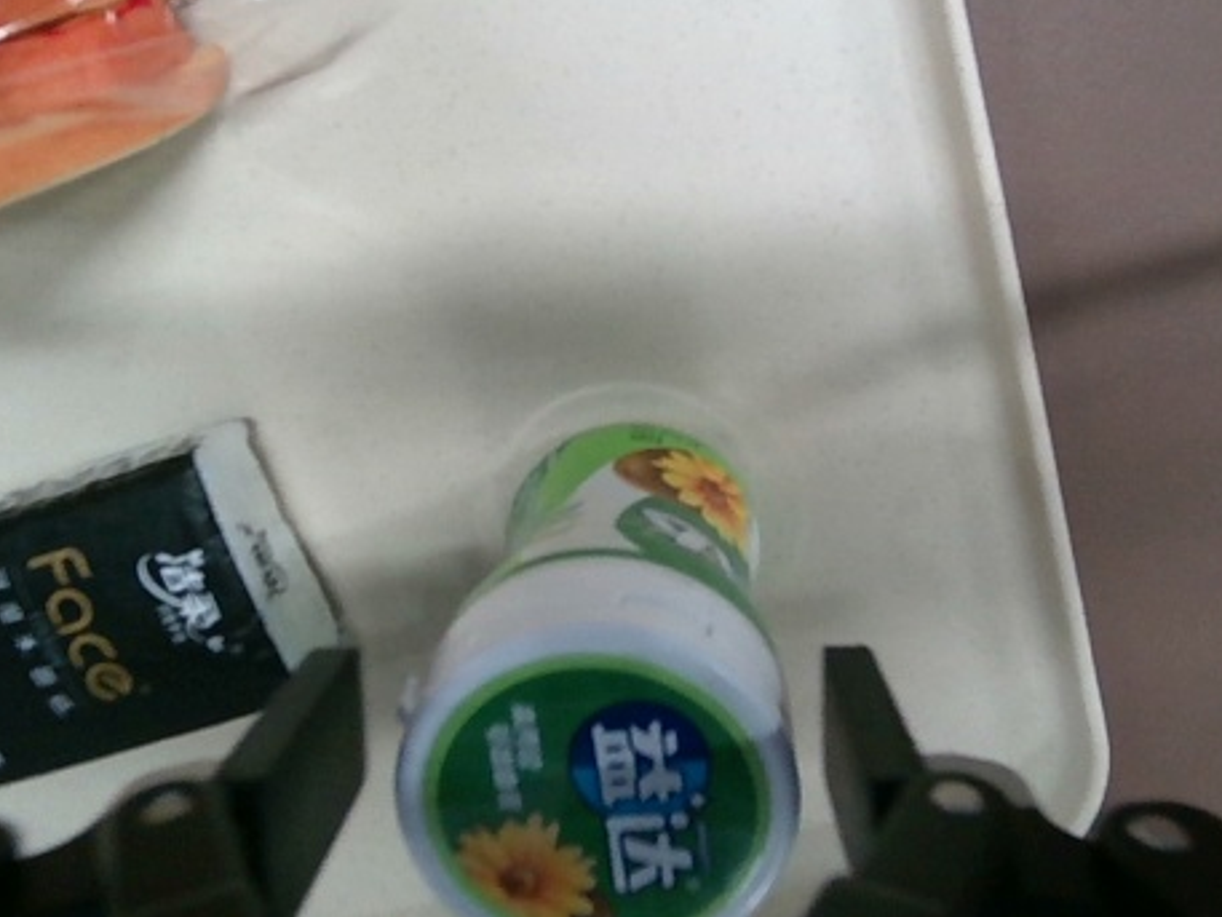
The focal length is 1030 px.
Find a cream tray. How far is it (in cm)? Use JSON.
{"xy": [680, 84], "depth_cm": 19.4}
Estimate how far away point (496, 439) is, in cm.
21.1
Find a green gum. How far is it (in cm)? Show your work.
Pixel: (600, 709)
Edges: (405, 727), (781, 671)
Size in pixels = √((781 − 405)² + (727 − 671)²) = 380 px
Real size ≈ 5.0 cm
Depth = focal length × real size ÷ size in pixels = 1030 × 5.0 ÷ 380 = 13.6 cm
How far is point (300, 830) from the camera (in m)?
0.120
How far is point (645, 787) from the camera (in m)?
0.132
